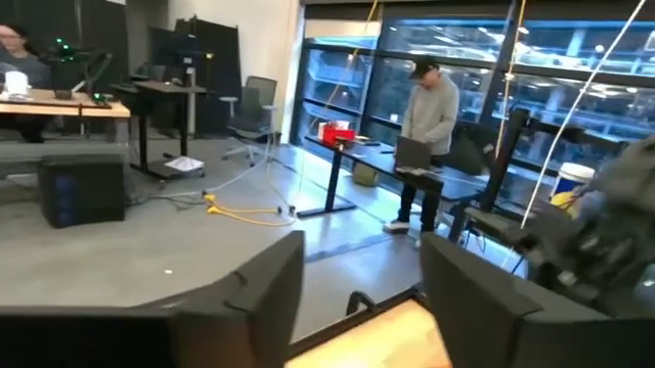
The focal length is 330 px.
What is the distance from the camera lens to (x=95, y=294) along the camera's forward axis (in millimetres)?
1830

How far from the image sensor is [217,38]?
14.389ft

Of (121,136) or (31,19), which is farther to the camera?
(31,19)

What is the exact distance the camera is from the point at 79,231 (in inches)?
92.58

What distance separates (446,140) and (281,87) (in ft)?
10.778

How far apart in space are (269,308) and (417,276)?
277.9cm

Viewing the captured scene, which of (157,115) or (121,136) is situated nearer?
(121,136)

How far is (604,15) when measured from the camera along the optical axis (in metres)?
2.782

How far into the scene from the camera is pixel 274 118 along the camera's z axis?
5319 mm

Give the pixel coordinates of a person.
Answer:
(431, 140)

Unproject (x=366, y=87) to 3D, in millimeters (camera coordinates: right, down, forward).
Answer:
(509, -1405, 4648)

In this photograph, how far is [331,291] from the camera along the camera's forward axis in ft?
7.413

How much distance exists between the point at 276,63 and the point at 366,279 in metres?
3.823

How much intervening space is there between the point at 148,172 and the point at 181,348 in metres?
3.754

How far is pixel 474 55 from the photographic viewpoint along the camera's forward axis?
357.2cm

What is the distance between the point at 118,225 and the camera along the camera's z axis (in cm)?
251.1

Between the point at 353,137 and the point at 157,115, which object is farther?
the point at 157,115

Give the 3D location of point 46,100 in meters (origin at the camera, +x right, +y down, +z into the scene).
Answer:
(-1.971, -0.601, 2.272)
